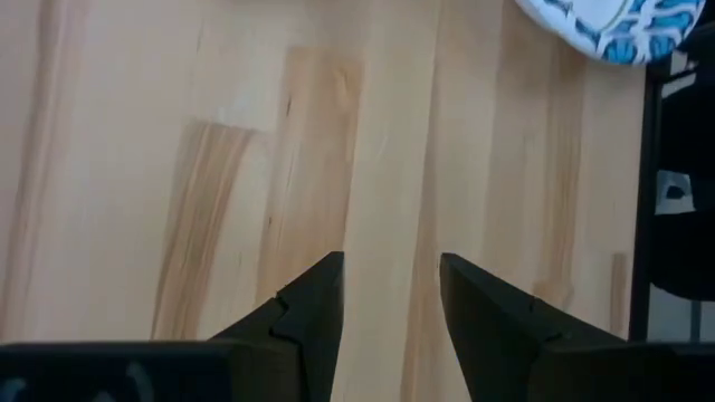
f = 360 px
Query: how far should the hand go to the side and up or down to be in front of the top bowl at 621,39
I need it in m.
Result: right by 0.15 m; up by 0.08 m
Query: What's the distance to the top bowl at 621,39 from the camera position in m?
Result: approximately 0.22 m
